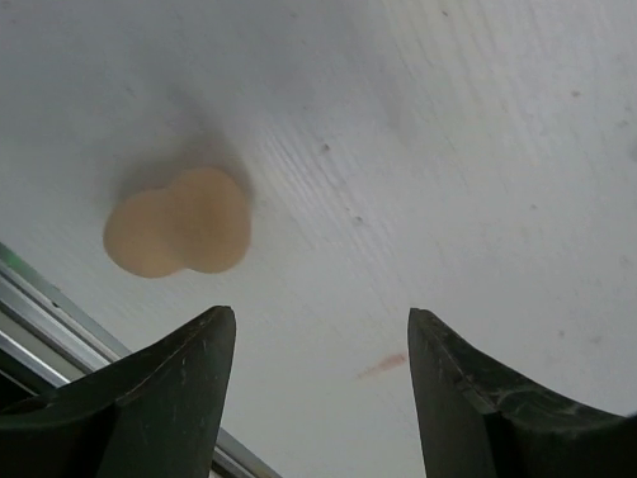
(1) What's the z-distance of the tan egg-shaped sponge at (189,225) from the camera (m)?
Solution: 0.171
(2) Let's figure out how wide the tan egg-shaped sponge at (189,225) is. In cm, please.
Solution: 3.1
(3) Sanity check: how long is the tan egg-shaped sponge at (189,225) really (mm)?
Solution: 53
